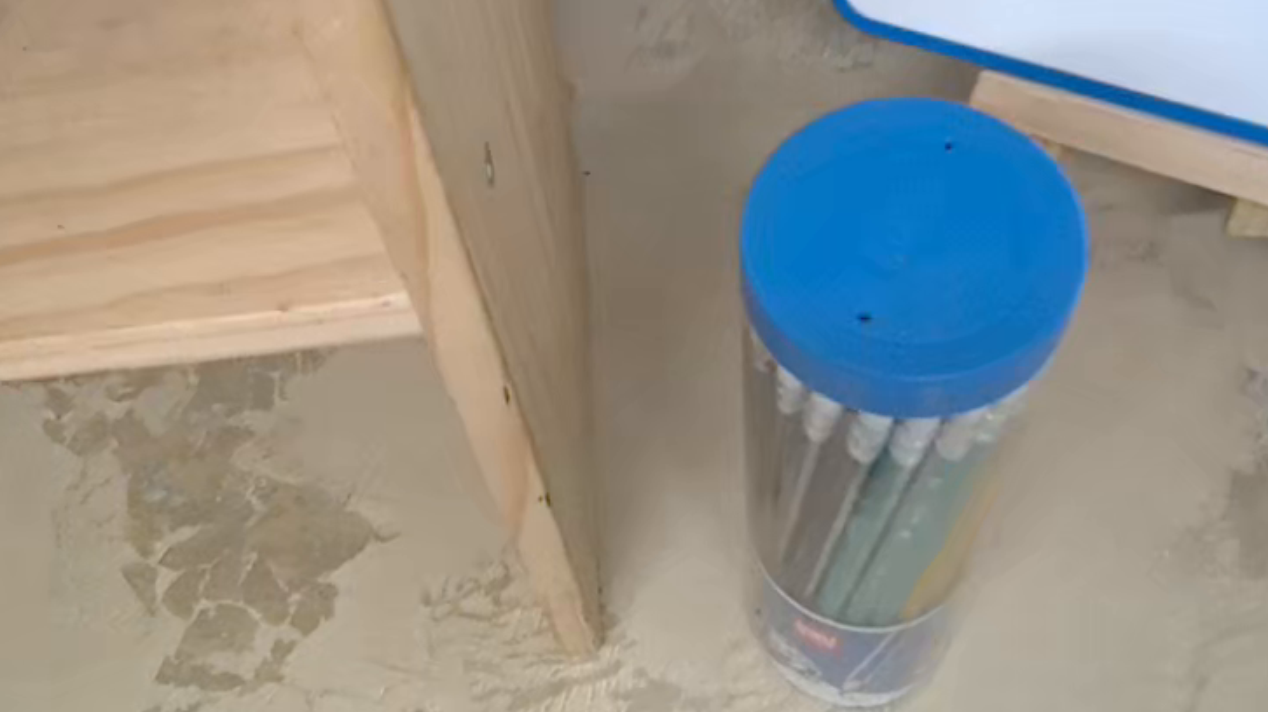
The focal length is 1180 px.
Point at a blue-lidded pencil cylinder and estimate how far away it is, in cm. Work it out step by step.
Location: (909, 219)
Endpoints: (744, 343), (1004, 446)
Size in pixels = sqrt((1004 - 744)**2 + (446 - 343)**2) = 280 px
Actual size ~ 5.7 cm
Distance = focal length * actual size / size in pixels = 1180 * 5.7 / 280 = 24.0 cm
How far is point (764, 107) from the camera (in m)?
0.532
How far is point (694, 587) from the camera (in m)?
0.421
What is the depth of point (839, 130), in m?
0.255
